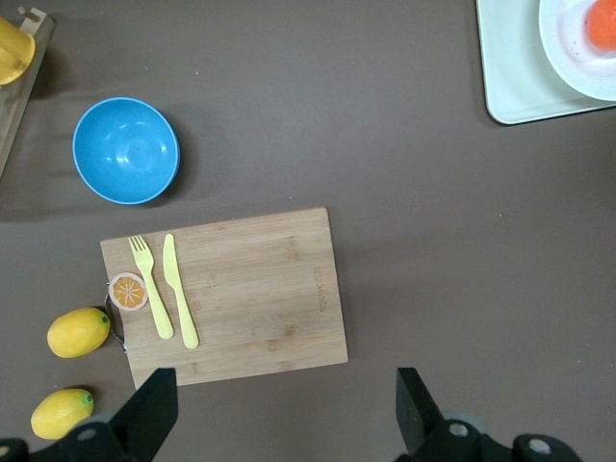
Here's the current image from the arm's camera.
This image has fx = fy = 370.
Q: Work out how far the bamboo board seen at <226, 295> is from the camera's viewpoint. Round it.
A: ~55 centimetres
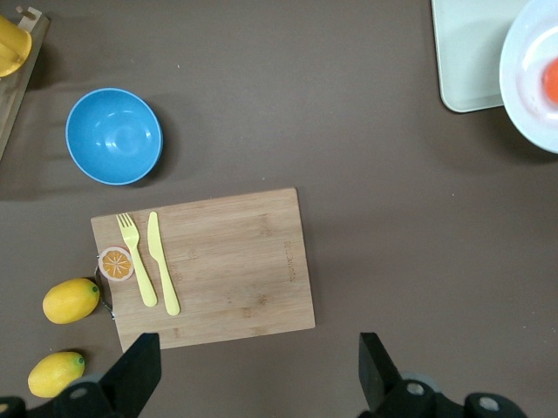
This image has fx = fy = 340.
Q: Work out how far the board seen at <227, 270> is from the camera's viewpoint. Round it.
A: ~55 centimetres
